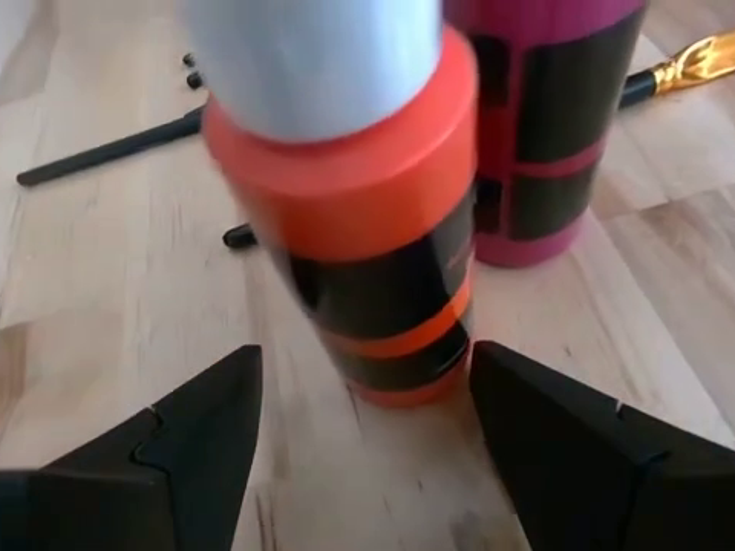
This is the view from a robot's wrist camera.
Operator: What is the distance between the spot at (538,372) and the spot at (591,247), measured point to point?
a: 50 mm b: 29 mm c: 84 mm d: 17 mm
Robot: a
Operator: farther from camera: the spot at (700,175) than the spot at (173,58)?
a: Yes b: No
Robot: b
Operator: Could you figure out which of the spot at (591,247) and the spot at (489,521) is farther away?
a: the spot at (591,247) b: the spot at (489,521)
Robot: a
